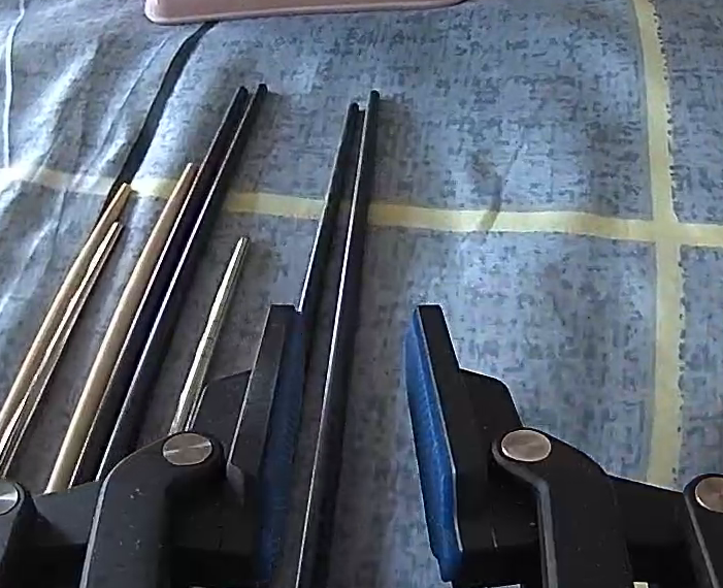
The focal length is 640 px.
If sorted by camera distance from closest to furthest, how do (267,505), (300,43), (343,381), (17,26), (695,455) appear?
1. (267,505)
2. (695,455)
3. (343,381)
4. (300,43)
5. (17,26)

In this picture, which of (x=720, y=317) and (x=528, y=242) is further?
(x=528, y=242)

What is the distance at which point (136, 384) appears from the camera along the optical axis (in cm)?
16.3

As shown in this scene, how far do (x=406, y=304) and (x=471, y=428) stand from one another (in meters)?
0.074

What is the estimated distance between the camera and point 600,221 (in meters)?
0.159

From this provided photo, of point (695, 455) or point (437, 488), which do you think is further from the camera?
point (695, 455)

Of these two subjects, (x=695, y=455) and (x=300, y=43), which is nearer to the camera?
(x=695, y=455)

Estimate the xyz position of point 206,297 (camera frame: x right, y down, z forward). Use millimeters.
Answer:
(-43, 2, 175)

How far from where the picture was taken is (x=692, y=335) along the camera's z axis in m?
0.140

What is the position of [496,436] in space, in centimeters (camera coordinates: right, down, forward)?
(1.9, 2.1, 8.7)

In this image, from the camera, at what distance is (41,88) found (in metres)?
0.237

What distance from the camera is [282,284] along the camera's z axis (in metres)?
0.172

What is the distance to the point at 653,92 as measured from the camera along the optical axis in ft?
0.569

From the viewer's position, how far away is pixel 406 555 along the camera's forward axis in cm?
13.3

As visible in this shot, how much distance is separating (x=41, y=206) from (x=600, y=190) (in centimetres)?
18.3

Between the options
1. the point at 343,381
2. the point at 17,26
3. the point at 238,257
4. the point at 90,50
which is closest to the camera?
the point at 343,381

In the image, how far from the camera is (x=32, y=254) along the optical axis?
195 mm

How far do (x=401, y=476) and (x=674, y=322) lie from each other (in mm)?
74

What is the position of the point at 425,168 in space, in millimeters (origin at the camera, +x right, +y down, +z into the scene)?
(18, -36, 180)

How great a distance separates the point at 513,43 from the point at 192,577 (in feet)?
0.605

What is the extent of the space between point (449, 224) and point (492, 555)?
0.363ft

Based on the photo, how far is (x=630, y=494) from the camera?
0.078m

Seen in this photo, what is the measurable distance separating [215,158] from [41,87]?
107 mm
